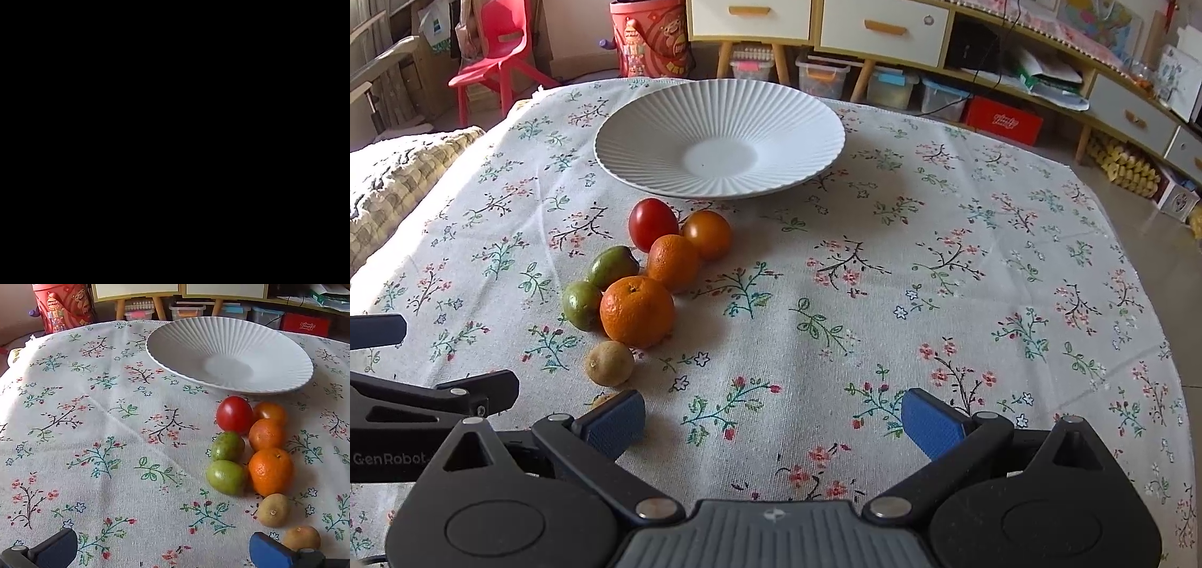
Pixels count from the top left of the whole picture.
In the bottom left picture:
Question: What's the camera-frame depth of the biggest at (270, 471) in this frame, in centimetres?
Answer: Maybe 19.1cm.

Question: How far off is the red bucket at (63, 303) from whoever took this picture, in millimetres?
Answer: 1051mm, roughly.

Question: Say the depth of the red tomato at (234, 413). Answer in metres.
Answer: It's 0.243m away.

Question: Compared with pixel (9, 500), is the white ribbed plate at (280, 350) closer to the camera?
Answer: No.

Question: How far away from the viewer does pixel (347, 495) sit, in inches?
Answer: The camera is 7.9in from pixel (347, 495).

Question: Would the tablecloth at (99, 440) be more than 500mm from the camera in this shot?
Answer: No.

